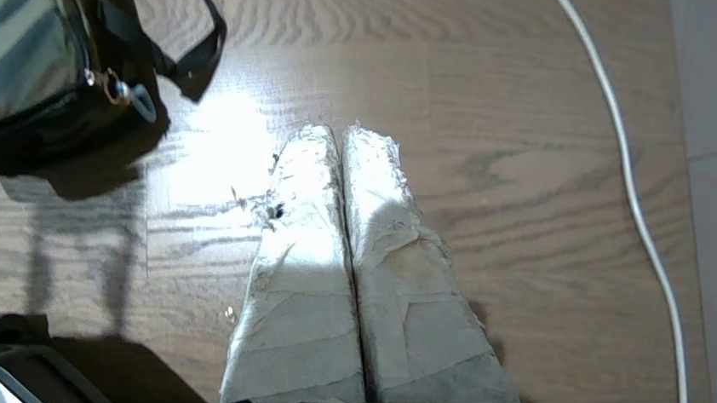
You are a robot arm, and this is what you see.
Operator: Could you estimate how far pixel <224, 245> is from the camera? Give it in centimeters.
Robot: Around 60.2 centimetres.
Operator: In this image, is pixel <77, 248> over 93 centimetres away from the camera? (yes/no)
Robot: No.
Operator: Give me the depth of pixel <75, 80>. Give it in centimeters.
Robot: Around 43.0 centimetres.
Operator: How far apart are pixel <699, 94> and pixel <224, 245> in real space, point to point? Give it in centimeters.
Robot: Around 53.4 centimetres.
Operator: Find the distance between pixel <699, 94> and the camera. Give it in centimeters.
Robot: Around 62.3 centimetres.
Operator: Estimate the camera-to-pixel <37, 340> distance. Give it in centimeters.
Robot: Around 55.9 centimetres.
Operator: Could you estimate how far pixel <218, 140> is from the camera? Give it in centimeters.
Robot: Around 60.7 centimetres.
